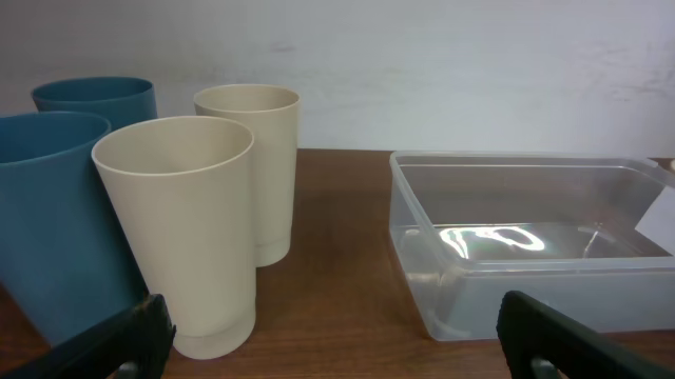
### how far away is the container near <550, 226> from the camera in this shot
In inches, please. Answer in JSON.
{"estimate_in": 17.6}

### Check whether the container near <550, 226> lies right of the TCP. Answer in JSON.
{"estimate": true}

